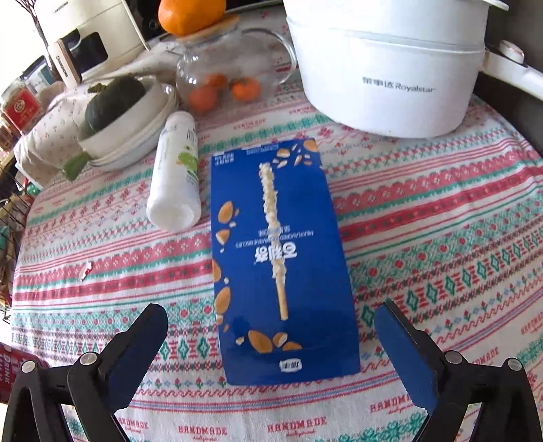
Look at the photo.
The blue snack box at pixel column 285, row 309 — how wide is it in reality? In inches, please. 3.1 inches
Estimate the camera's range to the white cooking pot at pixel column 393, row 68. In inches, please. 5.5 inches
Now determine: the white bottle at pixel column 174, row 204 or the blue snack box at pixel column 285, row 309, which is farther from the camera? the white bottle
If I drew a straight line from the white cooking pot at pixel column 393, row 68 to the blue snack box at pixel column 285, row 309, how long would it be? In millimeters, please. 192 millimeters
